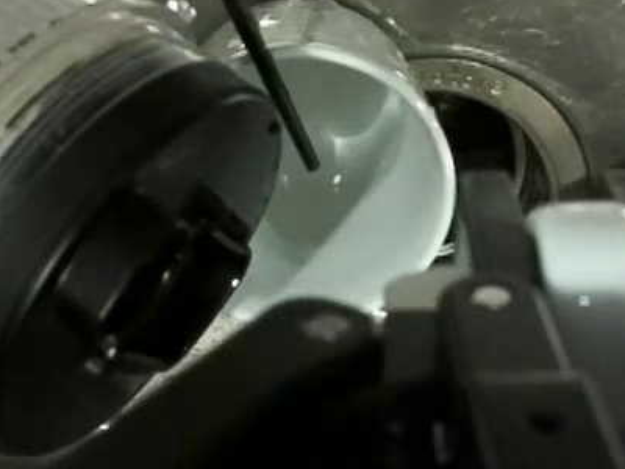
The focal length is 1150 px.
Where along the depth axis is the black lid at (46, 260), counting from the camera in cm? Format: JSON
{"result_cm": 21.8}
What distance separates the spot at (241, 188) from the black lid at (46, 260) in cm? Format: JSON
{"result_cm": 6.7}
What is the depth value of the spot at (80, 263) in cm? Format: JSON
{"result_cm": 22.2}
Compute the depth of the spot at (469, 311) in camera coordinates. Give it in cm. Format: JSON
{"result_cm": 12.7}
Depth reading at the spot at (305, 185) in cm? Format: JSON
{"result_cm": 37.8}
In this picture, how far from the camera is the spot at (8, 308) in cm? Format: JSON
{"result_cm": 22.1}
